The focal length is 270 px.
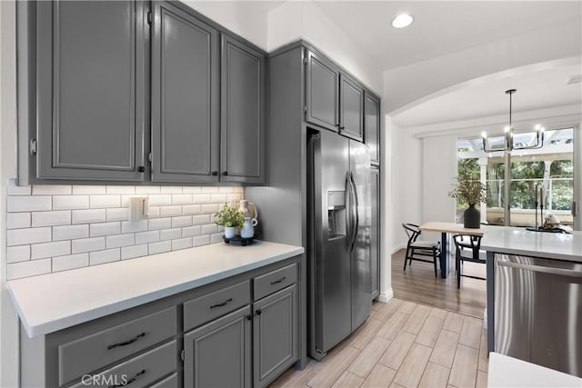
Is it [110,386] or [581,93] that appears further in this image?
[581,93]

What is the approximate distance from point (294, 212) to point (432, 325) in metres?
2.02

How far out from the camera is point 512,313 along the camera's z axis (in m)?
2.08

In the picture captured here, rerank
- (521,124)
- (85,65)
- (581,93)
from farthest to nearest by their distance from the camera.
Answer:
(521,124) > (581,93) > (85,65)

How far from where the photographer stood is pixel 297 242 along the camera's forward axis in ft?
6.84

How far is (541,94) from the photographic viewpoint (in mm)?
4191

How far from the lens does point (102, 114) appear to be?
1371 millimetres

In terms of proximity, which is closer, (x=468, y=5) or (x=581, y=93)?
(x=468, y=5)

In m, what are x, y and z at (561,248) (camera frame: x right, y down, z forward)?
(2.01, 0.41, 2.02)

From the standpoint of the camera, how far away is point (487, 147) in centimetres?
552

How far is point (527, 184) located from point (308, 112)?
5319 millimetres

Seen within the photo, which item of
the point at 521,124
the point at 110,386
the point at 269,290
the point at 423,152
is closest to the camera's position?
the point at 110,386

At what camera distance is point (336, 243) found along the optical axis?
2281 mm

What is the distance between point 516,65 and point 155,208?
3.39 metres

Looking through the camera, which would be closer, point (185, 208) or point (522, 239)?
point (185, 208)

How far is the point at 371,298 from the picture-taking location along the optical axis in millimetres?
2936

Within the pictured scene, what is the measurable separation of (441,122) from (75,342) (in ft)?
21.8

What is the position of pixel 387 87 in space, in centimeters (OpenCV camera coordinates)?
(120, -132, 339)

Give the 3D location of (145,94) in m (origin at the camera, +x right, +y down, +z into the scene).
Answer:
(-0.82, -0.56, 1.54)

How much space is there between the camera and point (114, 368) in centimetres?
109

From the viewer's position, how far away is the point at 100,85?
137cm

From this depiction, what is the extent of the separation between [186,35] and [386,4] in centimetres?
160

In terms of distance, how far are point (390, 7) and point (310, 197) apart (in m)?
1.71
